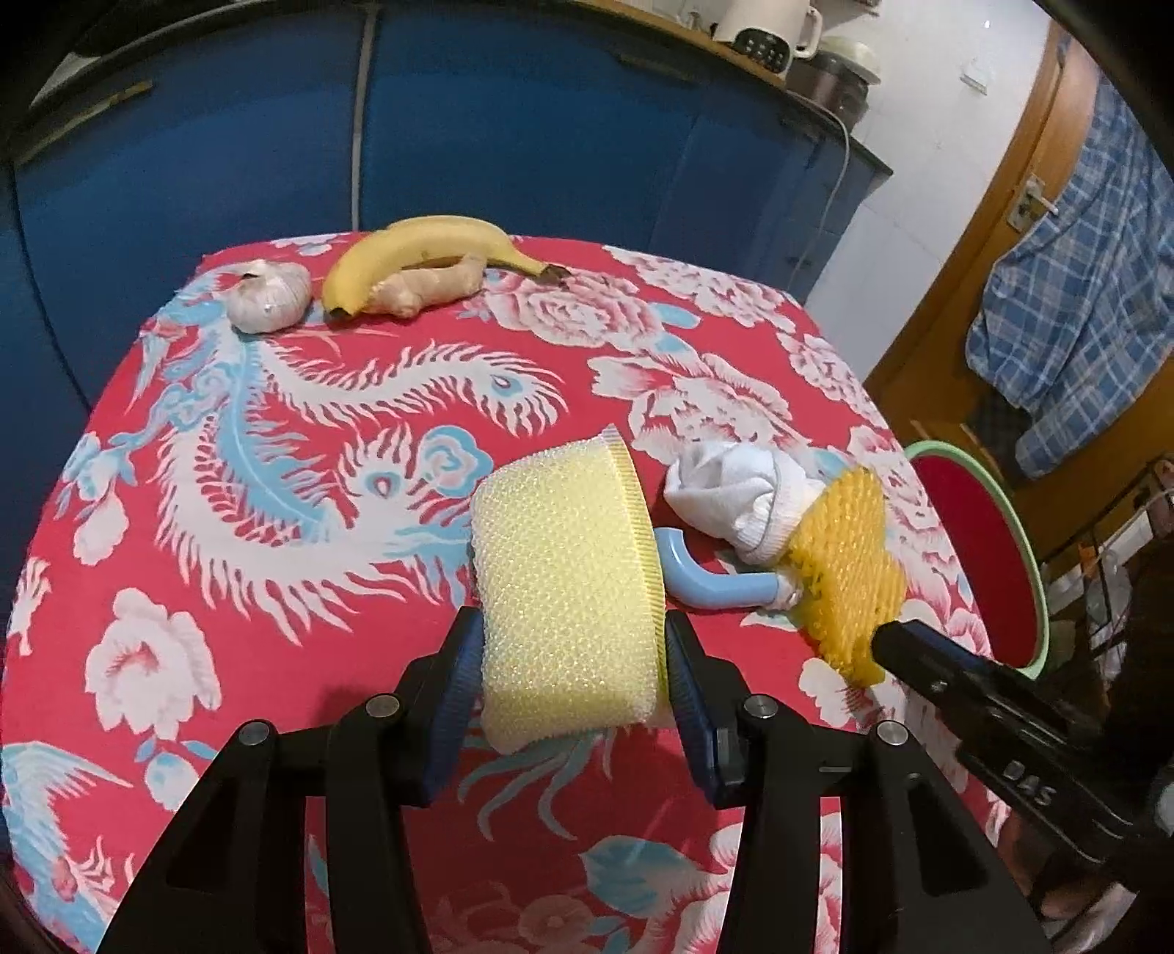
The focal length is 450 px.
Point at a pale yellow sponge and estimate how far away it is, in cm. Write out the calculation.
Position in the image: (564, 548)
Edge pixels: (480, 594), (662, 584)
Span in pixels = sqrt((662 - 480)**2 + (594 - 584)**2) = 182 px
Physical span ~ 5.0 cm
Distance from the camera = focal length * physical span / span in pixels = 450 * 5.0 / 182 = 12.4 cm
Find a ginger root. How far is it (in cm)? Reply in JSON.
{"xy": [405, 293], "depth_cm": 22.2}
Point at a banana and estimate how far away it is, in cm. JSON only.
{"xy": [409, 243], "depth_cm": 24.3}
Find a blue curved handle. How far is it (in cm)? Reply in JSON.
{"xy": [690, 584], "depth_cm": 15.9}
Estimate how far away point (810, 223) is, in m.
0.832
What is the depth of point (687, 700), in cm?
8.6
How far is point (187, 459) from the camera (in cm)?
15.1
